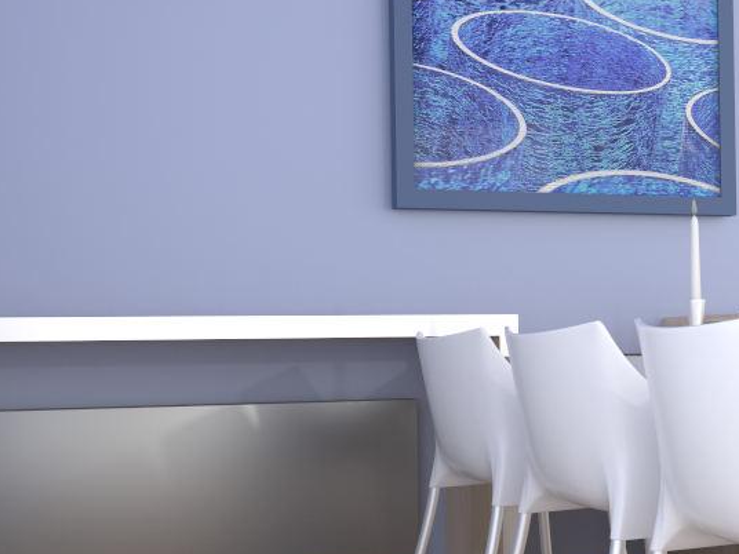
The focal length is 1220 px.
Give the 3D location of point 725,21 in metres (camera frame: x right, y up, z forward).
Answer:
(1.24, 0.89, 4.30)

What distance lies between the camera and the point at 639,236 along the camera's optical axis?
13.9ft

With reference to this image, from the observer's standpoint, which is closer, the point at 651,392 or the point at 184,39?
the point at 651,392

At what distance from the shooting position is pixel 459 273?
4.02 m

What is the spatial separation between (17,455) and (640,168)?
2227 millimetres

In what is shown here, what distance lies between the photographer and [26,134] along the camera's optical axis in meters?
3.62

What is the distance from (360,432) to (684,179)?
1442mm

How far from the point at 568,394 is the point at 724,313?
2.06m

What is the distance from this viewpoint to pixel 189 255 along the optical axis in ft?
12.3

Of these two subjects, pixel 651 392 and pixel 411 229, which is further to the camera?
pixel 411 229

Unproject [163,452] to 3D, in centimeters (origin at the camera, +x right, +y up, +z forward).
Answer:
(-61, -52, 360)

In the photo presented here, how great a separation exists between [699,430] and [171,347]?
2070mm

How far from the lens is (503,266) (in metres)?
4.07

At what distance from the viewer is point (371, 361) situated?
390 cm

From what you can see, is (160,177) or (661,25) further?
(661,25)

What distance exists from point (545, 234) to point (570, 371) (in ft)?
5.66

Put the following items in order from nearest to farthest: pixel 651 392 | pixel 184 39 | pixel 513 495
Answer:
pixel 651 392
pixel 513 495
pixel 184 39

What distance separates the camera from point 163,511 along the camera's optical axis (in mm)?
3591

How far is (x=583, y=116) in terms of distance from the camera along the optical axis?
4115 millimetres

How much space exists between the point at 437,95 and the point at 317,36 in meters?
0.42

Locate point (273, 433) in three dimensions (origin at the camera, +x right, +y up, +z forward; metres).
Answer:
(-0.29, -0.48, 3.71)

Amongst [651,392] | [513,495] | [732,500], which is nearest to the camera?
[732,500]

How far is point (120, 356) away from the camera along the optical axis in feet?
12.0
